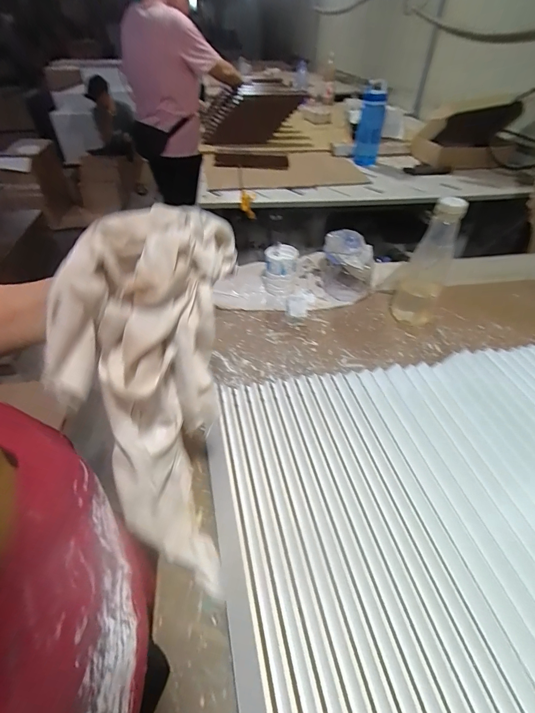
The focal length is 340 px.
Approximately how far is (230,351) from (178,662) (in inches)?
16.43

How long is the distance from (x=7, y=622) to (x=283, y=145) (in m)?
2.181

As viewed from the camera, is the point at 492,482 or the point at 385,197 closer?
the point at 492,482

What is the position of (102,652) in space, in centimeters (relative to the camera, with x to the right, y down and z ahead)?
(-10.0, 17.8, 20.7)

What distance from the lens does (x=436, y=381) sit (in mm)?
519

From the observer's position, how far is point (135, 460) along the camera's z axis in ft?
1.010

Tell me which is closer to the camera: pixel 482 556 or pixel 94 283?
pixel 94 283

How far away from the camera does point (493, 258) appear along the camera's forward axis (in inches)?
34.72

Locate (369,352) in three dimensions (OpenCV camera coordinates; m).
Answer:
(0.182, -0.007, 0.618)

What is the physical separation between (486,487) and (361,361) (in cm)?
25.9

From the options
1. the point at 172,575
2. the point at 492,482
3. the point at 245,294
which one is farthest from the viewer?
the point at 245,294

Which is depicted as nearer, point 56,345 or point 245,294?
point 56,345

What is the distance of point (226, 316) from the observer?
690 millimetres

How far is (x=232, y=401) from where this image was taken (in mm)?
482

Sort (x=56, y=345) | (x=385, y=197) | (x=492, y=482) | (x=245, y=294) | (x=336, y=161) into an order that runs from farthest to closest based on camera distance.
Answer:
1. (x=336, y=161)
2. (x=385, y=197)
3. (x=245, y=294)
4. (x=492, y=482)
5. (x=56, y=345)

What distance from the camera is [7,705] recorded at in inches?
5.75

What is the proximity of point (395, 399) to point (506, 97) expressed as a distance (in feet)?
4.628

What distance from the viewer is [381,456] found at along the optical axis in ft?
1.404

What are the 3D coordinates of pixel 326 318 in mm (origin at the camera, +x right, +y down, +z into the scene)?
(119, -76, 691)

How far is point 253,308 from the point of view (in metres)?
0.712

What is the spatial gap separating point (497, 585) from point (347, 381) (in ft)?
0.915

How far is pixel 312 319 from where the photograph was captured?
0.685m

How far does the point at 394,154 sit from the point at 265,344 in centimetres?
156.6
